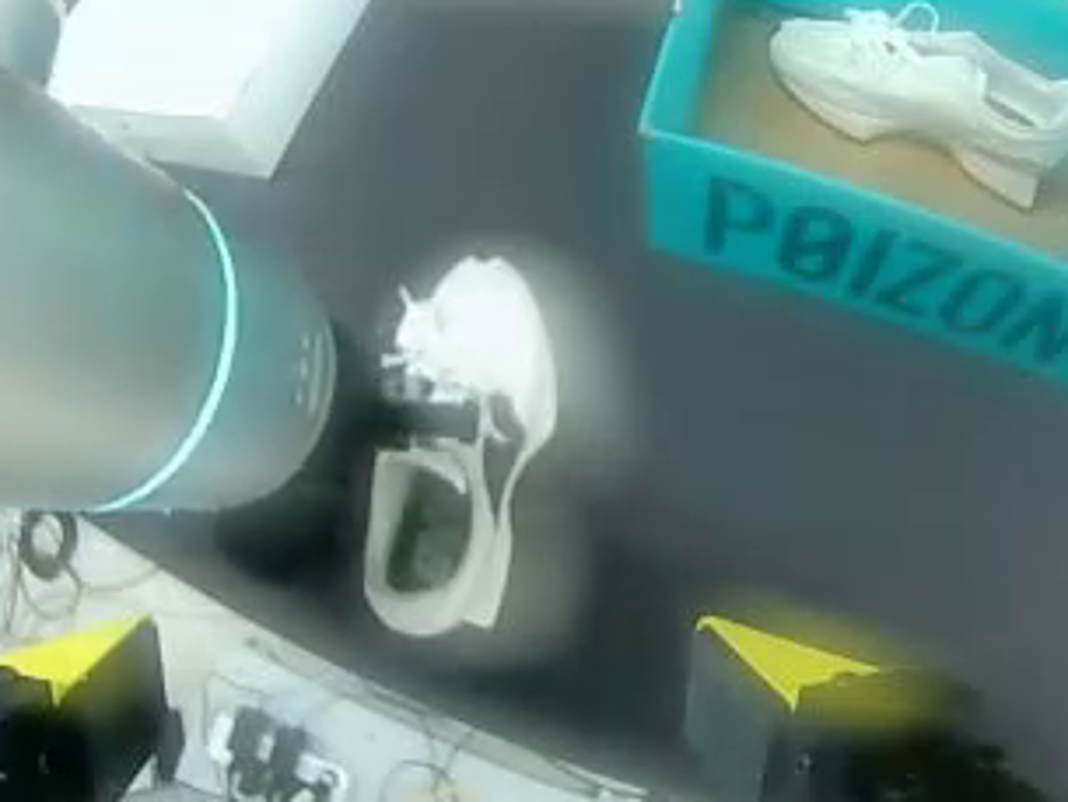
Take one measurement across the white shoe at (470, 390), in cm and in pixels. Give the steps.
Physical size ≈ 27.8 cm
Edge pixels: (442, 632), (486, 260)
Size in the image = √((486 - 442)² + (632 - 260)²) = 375 px
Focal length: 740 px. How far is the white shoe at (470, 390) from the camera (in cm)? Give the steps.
Distance from the camera = focal length · physical size / size in the image = 740 · 27.8 / 375 = 54.9 cm
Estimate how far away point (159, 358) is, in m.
0.160
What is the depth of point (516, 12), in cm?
71.0
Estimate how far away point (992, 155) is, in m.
0.476
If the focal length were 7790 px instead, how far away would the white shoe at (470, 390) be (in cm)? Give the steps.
Distance from the camera = focal length · physical size / size in the image = 7790 · 27.8 / 375 = 577.5 cm
